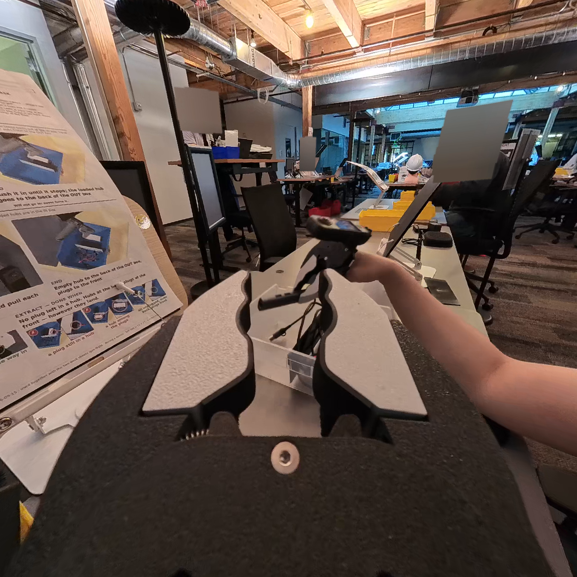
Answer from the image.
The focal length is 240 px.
the surface at 533,337 depth value: 1.62 m
camera-to-surface at 163,69 distance: 1.56 m
3D dist the surface at 490,534 to the surface at 533,337: 2.27 m
real distance the surface at 179,287 to the surface at 343,68: 6.33 m
camera range to the surface at 343,68: 4.83 m
lens-to-surface at 490,534 distance: 0.04 m
distance from the surface at 566,532 to the surface at 163,69: 2.48 m
camera range to the surface at 377,1: 3.99 m
